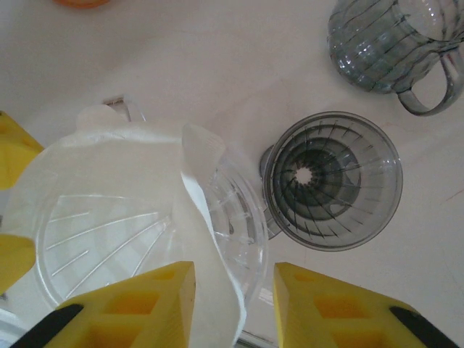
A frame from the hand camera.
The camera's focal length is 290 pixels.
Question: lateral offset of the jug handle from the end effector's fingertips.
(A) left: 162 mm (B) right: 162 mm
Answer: (B)

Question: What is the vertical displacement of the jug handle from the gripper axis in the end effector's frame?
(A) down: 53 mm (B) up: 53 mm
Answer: (B)

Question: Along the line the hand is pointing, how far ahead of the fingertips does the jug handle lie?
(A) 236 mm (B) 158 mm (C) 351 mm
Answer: (B)

